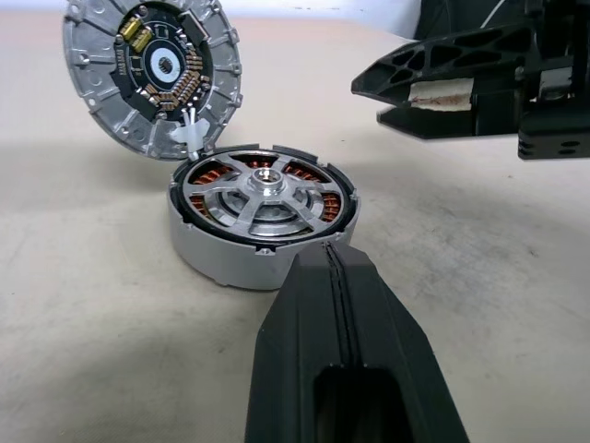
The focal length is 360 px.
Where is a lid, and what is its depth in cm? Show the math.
Location: (154, 66)
Edge pixels: (72, 80), (240, 80)
Span in pixels = 240 − 72 = 168 px
Physical span ≈ 8.5 cm
Depth = focal length × physical span / span in pixels = 360 × 8.5 / 168 = 18.2 cm
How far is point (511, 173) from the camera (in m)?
0.282
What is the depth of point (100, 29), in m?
0.154
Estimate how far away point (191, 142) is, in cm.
19.0
